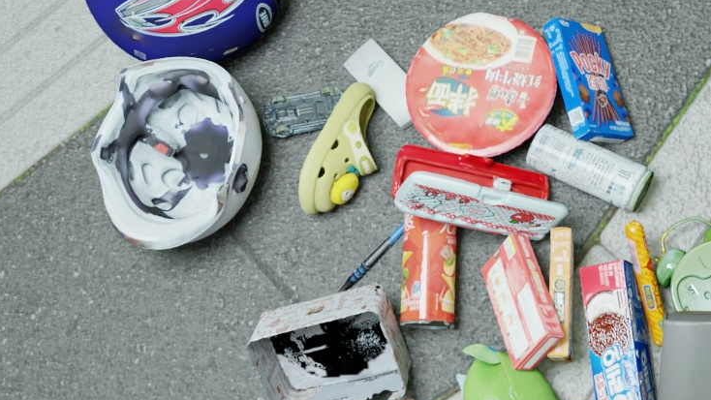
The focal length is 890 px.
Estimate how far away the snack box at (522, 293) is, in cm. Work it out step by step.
Endpoints: (501, 245), (542, 359)
Real size: about 14.4 cm
Apparent size = sqrt((542 - 501)^2 + (359 - 245)^2) = 121 px
Distance from the camera = focal length * real size / apparent size = 890 * 14.4 / 121 = 105.9 cm
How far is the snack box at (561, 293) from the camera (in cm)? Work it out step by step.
Endpoints: (561, 226), (560, 361)
Real size: about 16.1 cm
Apparent size = sqrt((561 - 560)^2 + (361 - 226)^2) = 135 px
Distance from the camera = focal length * real size / apparent size = 890 * 16.1 / 135 = 106.1 cm
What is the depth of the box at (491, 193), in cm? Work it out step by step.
Endpoints: (393, 175), (568, 212)
Real size: about 21.4 cm
Apparent size = sqrt((568 - 393)^2 + (212 - 175)^2) = 179 px
Distance from the camera = focal length * real size / apparent size = 890 * 21.4 / 179 = 106.4 cm
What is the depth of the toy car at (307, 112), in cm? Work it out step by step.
Endpoints: (263, 111), (341, 96)
Real size: about 11.0 cm
Apparent size = sqrt((341 - 263)^2 + (111 - 96)^2) = 79 px
Distance from the camera = focal length * real size / apparent size = 890 * 11.0 / 79 = 123.9 cm
